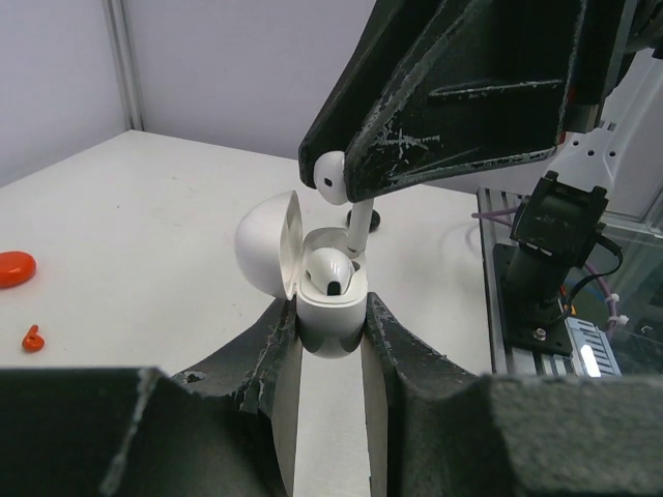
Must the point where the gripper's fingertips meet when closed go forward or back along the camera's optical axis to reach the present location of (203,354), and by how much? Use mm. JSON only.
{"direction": "forward", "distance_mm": 230}

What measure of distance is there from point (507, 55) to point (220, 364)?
0.116 metres

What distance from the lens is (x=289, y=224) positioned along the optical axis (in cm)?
12.2

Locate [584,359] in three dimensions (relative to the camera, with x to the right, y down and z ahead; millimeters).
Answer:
(265, 113, 422)

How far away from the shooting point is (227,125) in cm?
82.2

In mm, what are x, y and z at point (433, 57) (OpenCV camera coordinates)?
(27, -52, 107)

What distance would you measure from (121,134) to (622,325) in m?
0.896

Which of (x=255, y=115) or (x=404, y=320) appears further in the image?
(x=255, y=115)

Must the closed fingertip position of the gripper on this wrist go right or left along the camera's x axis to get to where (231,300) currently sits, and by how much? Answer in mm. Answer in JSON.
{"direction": "left", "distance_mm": 110}

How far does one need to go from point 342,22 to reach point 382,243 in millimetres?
391

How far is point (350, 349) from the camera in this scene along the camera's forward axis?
120 millimetres

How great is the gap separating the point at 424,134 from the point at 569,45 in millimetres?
53

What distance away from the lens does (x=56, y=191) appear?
60.0 cm

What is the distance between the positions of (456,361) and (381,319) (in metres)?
0.323

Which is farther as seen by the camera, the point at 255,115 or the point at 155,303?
the point at 255,115

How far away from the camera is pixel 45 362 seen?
354 mm

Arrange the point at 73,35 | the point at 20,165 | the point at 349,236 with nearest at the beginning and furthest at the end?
1. the point at 349,236
2. the point at 20,165
3. the point at 73,35

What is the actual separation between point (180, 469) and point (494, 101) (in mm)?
124

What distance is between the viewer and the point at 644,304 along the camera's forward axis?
1.677 ft

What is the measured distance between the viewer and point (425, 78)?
10.8 cm

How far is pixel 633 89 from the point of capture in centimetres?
38.2

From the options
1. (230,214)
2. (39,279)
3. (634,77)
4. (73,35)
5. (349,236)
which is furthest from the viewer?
(73,35)

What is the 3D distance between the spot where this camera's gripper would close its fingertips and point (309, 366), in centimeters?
24.9

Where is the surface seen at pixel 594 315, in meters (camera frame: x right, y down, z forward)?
(0.317, 0.076, 0.487)

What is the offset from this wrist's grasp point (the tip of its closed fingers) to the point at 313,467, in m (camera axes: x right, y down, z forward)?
(-0.014, 0.143, 0.153)

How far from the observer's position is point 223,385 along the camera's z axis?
67 mm

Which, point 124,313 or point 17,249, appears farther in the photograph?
point 17,249
